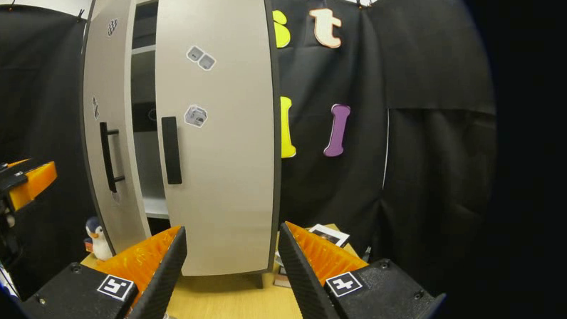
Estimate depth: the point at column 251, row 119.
roughly 44 centimeters
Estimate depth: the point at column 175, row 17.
roughly 33 centimeters
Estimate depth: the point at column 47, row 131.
roughly 41 centimeters
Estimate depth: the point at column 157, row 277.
roughly 7 centimeters
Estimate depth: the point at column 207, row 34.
roughly 36 centimeters
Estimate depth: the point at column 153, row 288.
roughly 7 centimeters
